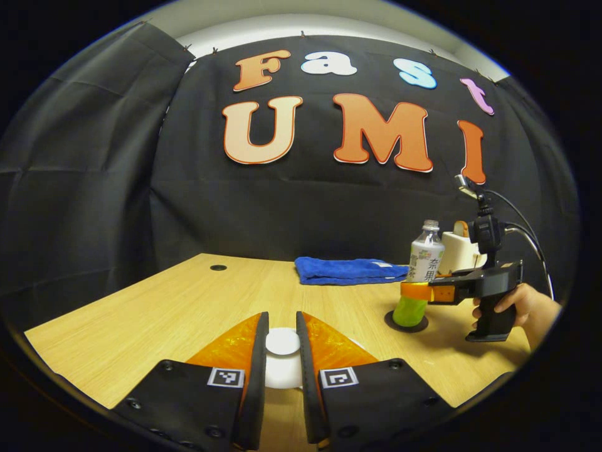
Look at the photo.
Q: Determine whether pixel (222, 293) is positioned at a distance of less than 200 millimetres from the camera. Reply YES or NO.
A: NO.
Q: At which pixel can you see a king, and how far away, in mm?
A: Can't see any king.
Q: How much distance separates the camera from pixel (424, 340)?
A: 240 millimetres.
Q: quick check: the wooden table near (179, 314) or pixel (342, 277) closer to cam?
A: The wooden table near (179, 314).
